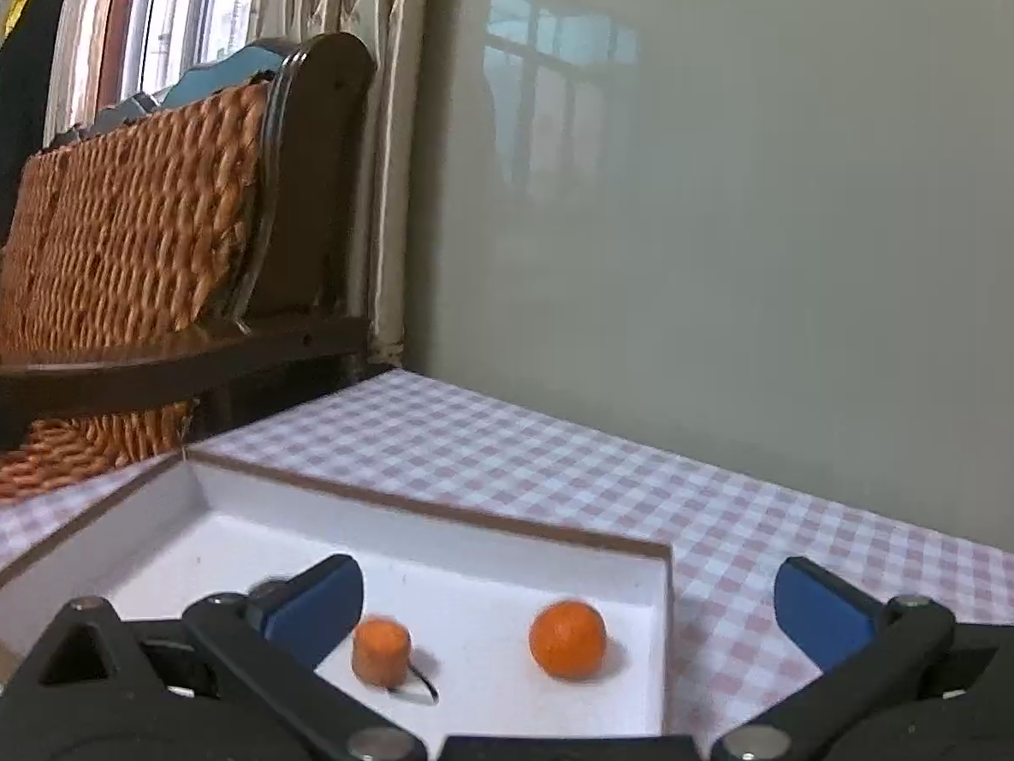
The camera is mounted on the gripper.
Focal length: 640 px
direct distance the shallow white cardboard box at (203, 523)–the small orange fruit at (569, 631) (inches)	10.3
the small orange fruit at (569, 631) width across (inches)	1.5
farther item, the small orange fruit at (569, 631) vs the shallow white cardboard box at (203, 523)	shallow white cardboard box
